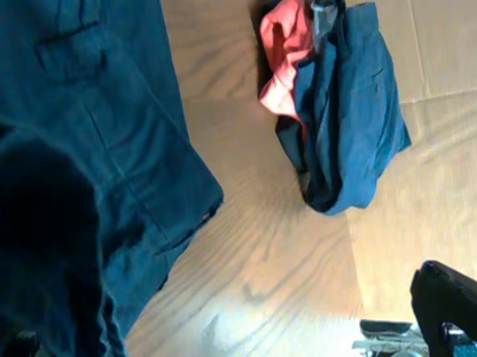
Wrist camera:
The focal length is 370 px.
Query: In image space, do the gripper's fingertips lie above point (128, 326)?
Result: yes
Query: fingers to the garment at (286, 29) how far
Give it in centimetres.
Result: 40.1 centimetres
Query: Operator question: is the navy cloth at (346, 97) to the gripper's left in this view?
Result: no
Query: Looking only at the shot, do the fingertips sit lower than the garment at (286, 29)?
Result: yes
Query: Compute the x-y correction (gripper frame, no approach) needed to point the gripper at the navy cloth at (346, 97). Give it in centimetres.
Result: right: 12.5 centimetres, down: 6.3 centimetres
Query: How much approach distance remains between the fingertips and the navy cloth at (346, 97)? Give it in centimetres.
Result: 34.7 centimetres
